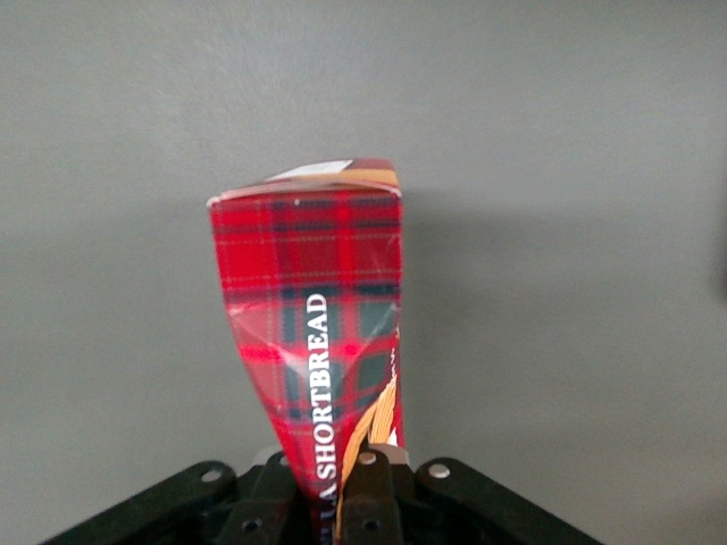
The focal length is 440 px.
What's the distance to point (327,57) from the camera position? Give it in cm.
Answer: ~28.6 cm
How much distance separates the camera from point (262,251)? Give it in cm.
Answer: ~9.0 cm
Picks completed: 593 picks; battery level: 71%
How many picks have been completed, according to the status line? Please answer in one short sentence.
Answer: A total of 593 picks have been completed.
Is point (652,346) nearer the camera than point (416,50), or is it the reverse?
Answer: point (416,50)
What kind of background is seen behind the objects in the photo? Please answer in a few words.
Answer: A plain grey surface.
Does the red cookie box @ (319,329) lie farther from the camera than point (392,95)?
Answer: no
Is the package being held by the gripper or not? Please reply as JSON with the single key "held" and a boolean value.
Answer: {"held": true}
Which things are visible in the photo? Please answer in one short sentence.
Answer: A red tartan shortbread package and the black jaws of a gripper are visible against a plain grey surface.
